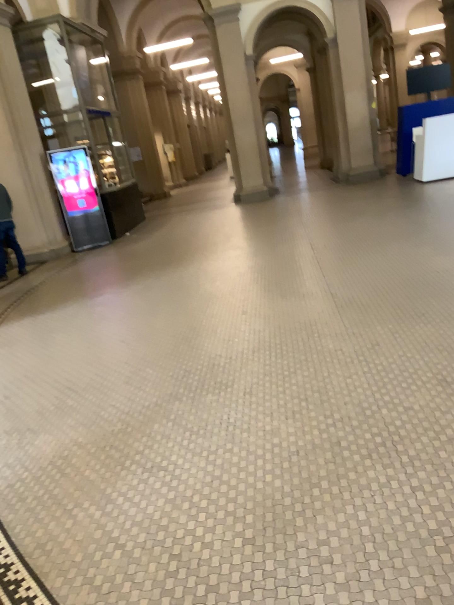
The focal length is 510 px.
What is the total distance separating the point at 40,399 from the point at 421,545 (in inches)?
102

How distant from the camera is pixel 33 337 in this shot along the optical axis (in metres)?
4.76

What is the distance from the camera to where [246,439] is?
99.4 inches

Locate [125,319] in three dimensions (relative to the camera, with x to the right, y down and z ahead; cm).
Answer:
(-97, 17, 479)

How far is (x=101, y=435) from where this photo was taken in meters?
2.83

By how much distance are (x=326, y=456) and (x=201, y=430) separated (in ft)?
2.33

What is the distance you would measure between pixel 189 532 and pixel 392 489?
0.83 metres

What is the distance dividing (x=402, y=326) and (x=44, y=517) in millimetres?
2515

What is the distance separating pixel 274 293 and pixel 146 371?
161 cm

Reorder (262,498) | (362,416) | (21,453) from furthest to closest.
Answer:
(21,453) > (362,416) > (262,498)

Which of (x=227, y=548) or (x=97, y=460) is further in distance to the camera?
(x=97, y=460)

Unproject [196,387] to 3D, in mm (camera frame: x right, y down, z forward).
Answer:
(-199, 547, 3182)

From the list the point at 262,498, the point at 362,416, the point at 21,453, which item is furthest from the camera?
the point at 21,453

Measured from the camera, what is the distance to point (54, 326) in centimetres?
498

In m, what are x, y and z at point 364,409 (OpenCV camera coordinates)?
(0.70, 0.56, 2.60)

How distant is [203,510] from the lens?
6.88ft

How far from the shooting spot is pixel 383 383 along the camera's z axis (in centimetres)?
282

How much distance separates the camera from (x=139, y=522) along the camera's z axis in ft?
6.89

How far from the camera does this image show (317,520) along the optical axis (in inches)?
76.2

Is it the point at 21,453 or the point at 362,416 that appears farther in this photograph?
the point at 21,453

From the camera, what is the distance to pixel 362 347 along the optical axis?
330 cm

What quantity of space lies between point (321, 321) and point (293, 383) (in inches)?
37.9
